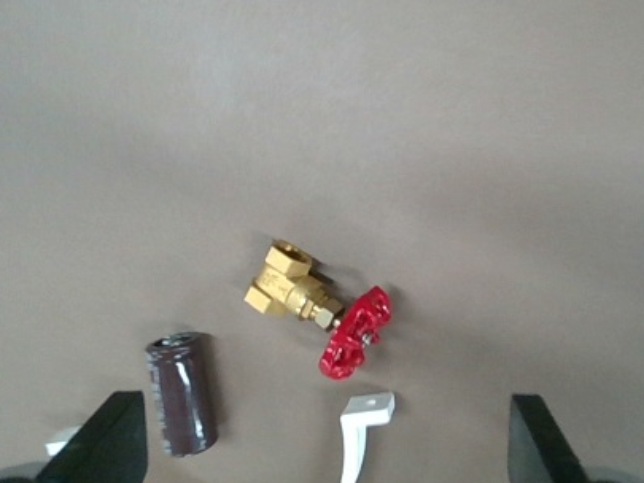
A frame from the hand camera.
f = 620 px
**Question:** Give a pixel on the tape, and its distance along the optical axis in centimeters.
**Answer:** not visible

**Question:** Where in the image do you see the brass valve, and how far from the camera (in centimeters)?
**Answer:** <315, 309>, 32.0 centimeters

